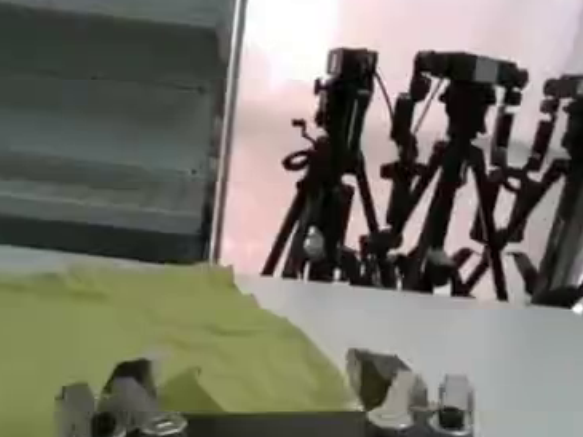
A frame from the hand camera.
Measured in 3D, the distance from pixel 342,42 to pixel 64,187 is 805 mm.
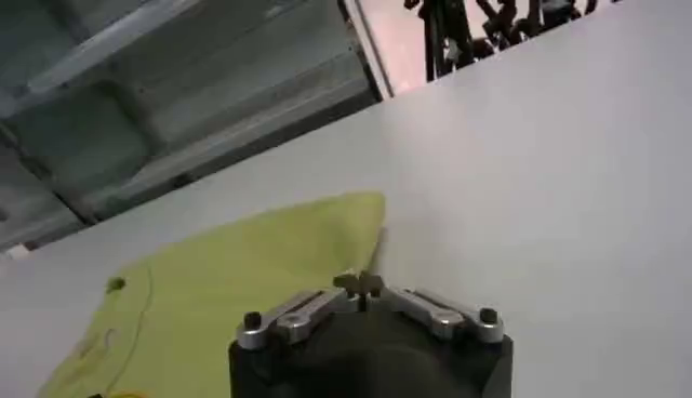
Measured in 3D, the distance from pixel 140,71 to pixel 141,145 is 270 mm.
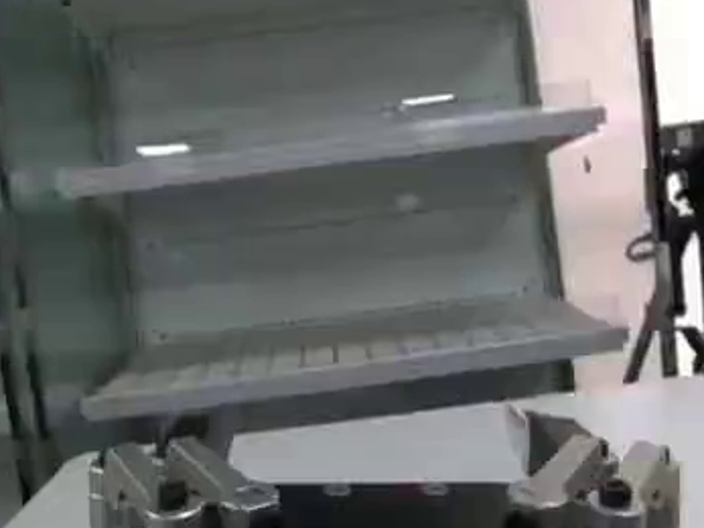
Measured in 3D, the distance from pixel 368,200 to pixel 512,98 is 387 mm.
